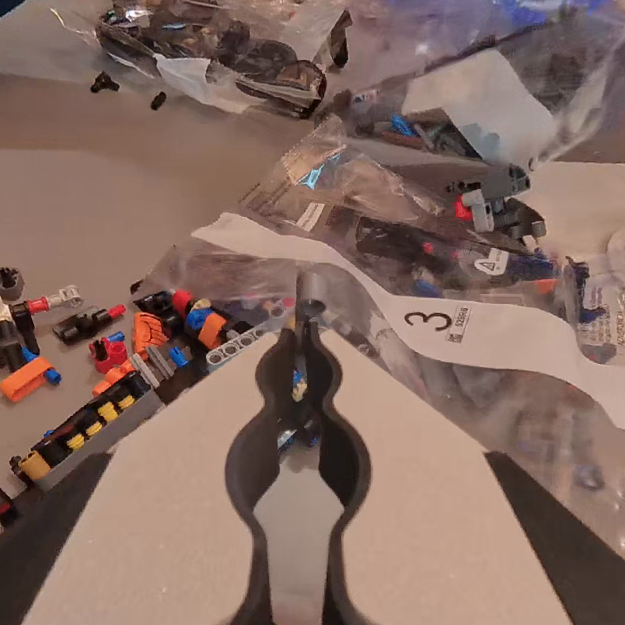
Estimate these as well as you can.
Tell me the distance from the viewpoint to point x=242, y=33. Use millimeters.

471 millimeters from the camera.

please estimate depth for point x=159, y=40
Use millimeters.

434 millimeters from the camera.

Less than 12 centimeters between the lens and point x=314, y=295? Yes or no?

no

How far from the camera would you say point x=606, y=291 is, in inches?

Roughly 12.8 inches.

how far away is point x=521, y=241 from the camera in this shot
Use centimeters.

Looks like 33.2 centimeters.

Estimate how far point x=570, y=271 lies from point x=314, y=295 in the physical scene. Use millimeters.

Approximately 144 millimeters.

